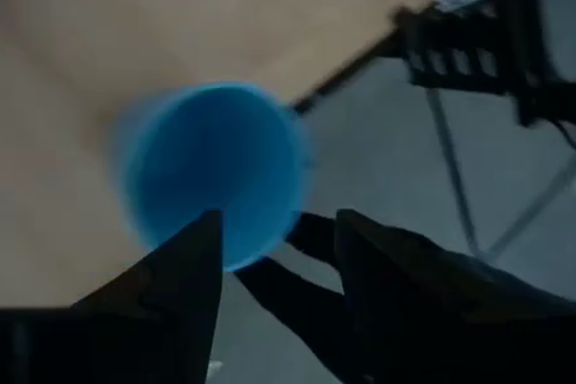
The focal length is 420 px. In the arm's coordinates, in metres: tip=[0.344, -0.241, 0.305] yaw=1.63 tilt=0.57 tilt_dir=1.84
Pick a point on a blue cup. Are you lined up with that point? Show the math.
Blue cup: pixel (210, 140)
Going straight down, the gripper lands at: (112, 135)
Offset right in the image ≈ 0.028 m
Offset up in the image ≈ 0.005 m
Image right, in the arm's axes = (cos(yaw), sin(yaw)) = (cos(1.63), sin(1.63)) = (-0.059, 0.998)
Image up, in the arm's axes = (-sin(yaw), cos(yaw)) = (-0.998, -0.059)
Move = offset right * image right + offset up * image up = 0.028 * (-0.059, 0.998) + 0.005 * (-0.998, -0.059) = (-0.007, 0.028) m
New position = tip + move = (0.344, -0.241) + (-0.007, 0.028) = (0.337, -0.213) m
Length of the move = sqrt((-0.007)^2 + 0.028^2) = 0.029 m
Lined up (within 0.02 m)? 0.029 >= 0.02, so no
